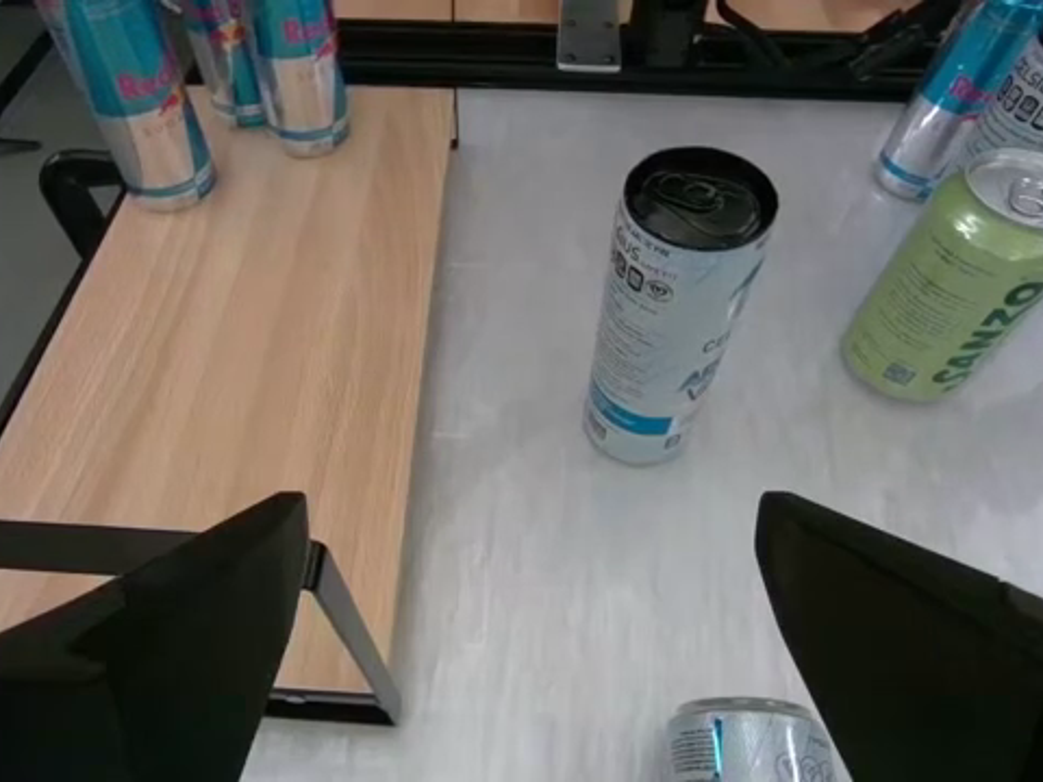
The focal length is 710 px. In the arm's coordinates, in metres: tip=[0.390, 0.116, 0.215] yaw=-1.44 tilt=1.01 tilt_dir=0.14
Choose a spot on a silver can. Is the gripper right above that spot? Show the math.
Silver can: at (742, 739)
Where the gripper would land: (501, 777)
Offset right in the picture ≈ 0.082 m
Offset up in the picture ≈ 0.001 m
Picture right, in the arm's axes = (cos(yaw), sin(yaw)) = (cos(-1.44), sin(-1.44)) = (0.130, -0.991)
Picture up, in the arm's axes = (-sin(yaw), cos(yaw)) = (0.991, 0.130)
Move = offset right × picture right + offset up × picture up = 0.082 × (0.130, -0.991) + 0.001 × (0.991, 0.130) = (0.012, -0.081) m
New position = tip + move = (0.390, 0.116) + (0.012, -0.081) = (0.402, 0.035) m
Length of the move = √(0.012² + (-0.081)²) = 0.082 m
Lined up (within 0.02 m)? 0.082 ≥ 0.02, so no
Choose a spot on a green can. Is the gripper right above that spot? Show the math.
Green can: at (1002, 235)
Where the gripper would land: (501, 777)
Offset right in the picture ≈ 0.219 m
Offset up in the picture ≈ 0.183 m
Picture right, in the arm's axes = (cos(yaw), sin(yaw)) = (cos(-1.44), sin(-1.44)) = (0.130, -0.991)
Picture up, in the arm's axes = (-sin(yaw), cos(yaw)) = (0.991, 0.130)
Move = offset right × picture right + offset up × picture up = 0.219 × (0.130, -0.991) + 0.183 × (0.991, 0.130) = (0.210, -0.193) m
New position = tip + move = (0.390, 0.116) + (0.210, -0.193) = (0.600, -0.077) m
Length of the move = √(0.210² + (-0.193)²) = 0.285 m
Lined up (within 0.02 m)? 0.285 ≥ 0.02, so no
